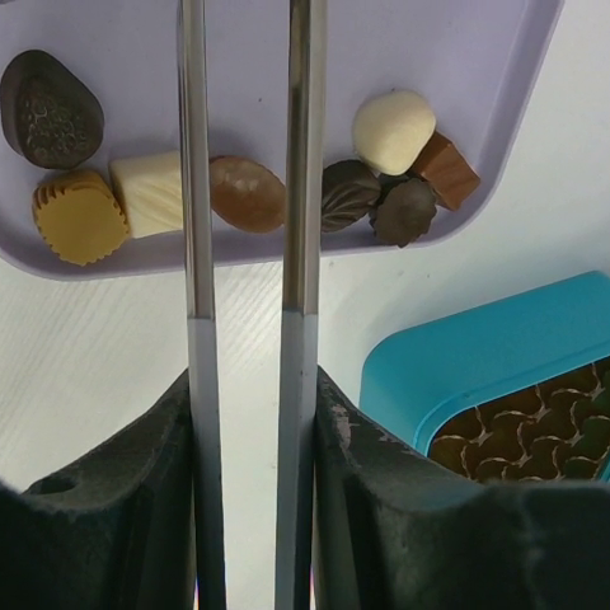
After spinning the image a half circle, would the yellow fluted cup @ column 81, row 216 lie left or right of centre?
right
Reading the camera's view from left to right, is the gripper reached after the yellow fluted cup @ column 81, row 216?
yes
